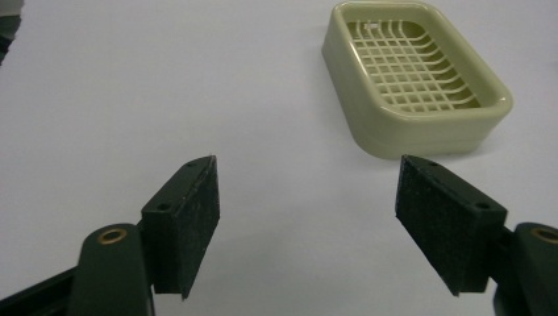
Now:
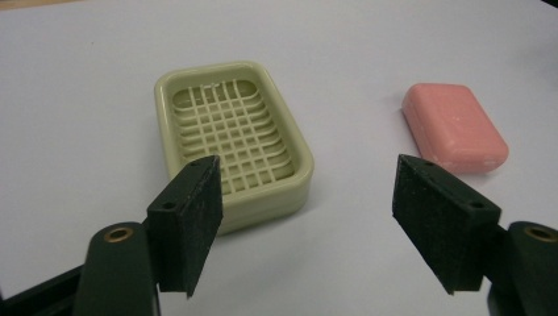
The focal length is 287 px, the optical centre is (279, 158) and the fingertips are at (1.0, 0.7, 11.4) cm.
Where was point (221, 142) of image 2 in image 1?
[397, 73]
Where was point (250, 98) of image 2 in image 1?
[417, 39]
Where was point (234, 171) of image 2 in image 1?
[413, 101]
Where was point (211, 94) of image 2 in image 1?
[376, 31]
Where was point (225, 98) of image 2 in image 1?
[391, 36]
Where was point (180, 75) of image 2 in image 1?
[354, 5]
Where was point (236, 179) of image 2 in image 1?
[416, 106]
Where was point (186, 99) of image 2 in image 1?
[354, 32]
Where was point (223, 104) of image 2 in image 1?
[390, 42]
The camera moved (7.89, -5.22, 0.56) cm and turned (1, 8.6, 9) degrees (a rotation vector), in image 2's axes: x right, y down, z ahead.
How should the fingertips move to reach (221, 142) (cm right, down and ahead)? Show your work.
In image 1: (397, 73)
Lens distortion: small
Without the rotation = (397, 73) rotated by (-1, -8.6, -9) degrees = (336, 69)
Disparity in x = 336 - 221 = 115 px
Pixels from centre = 336 - 279 = 57 px
Depth = (focal length * move right - pixels from centre * move ahead) / disparity = (287 * 7.89 - 57 * 0.56) / 115 = (2264.43 - 31.92) / 115 = 2232.51 / 115 = 19.4 cm
Right of the camera = (x - centre x) * depth / focal length = (221 - 279) * 19.4 / 287 = -3.9 cm
Down from the camera = (y - centre y) * depth / focal length = (142 - 158) * 19.4 / 287 = -1.1 cm
Offset = (right, down, depth) - fingertips = (-3.9, -1.1, 19.4) - (1.0, 0.7, 11.4) = (-4.9, -1.8, 8.0) cm
Between the fingers? no
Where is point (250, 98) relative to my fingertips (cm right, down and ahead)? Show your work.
In image 1: (417, 39)
Lens distortion: small
Without the rotation = (417, 39) rotated by (-1, -8.6, -9) degrees = (348, 35)
Disparity in x = 348 - 250 = 98 px
Pixels from centre = 348 - 279 = 69 px
Depth = (focal length * move right - pixels from centre * move ahead) / disparity = (287 * 7.89 - 69 * 0.56) / 98 = (2264.43 - 38.64) / 98 = 2225.79 / 98 = 22.7 cm
Right of the camera = (x - centre x) * depth / focal length = (250 - 279) * 22.7 / 287 = -2.3 cm
Down from the camera = (y - centre y) * depth / focal length = (98 - 158) * 22.7 / 287 = -4.7 cm
Offset = (right, down, depth) - fingertips = (-2.3, -4.7, 22.7) - (1.0, 0.7, 11.4) = (-3.3, -5.4, 11.3) cm
Between the fingers? no
